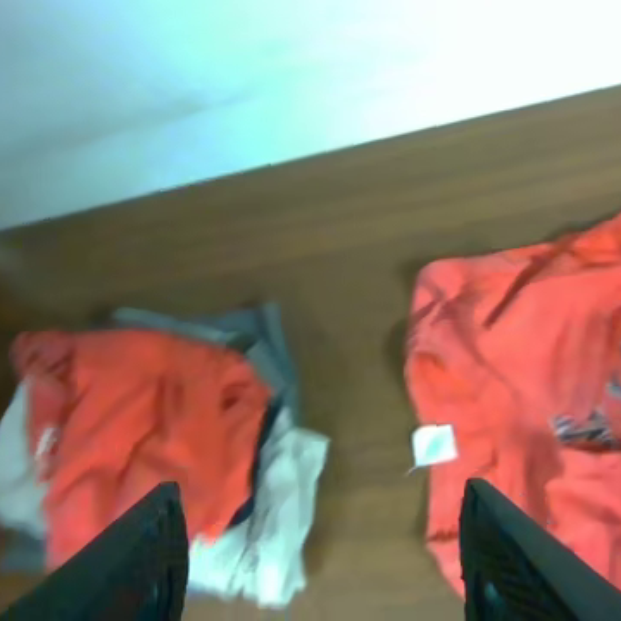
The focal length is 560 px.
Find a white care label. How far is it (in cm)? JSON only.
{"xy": [432, 440], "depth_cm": 54.6}
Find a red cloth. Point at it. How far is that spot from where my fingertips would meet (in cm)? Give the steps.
Where the fingertips would meet: at (321, 510), depth ≈ 9.5 cm
Red cloth: at (147, 404), depth ≈ 49.6 cm
Ahead = object depth - fingertip depth = 49.6 - 9.5 = 40.1 cm
Right of the fingertips ≈ -15.8 cm
Down from the fingertips ≈ 4.8 cm
Straight-line distance = √(ahead² + right² + down²) = √(40.1² + (-15.8)² + 4.8²) = 43.4 cm
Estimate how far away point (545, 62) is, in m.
0.632
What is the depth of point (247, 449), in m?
0.481
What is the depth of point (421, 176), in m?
0.679
